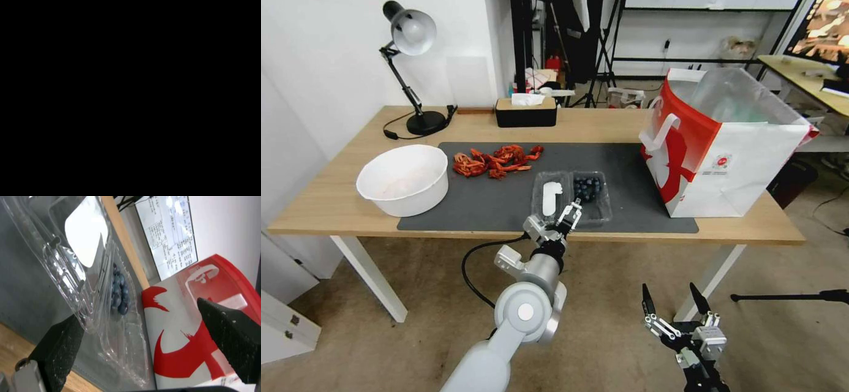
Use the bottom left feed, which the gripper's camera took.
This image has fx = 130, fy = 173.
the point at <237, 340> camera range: 3.0 inches
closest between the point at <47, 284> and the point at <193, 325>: the point at <47, 284>
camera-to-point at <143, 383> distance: 10.2 inches
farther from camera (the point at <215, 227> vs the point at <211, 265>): the point at <215, 227>
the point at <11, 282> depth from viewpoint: 3.7 inches
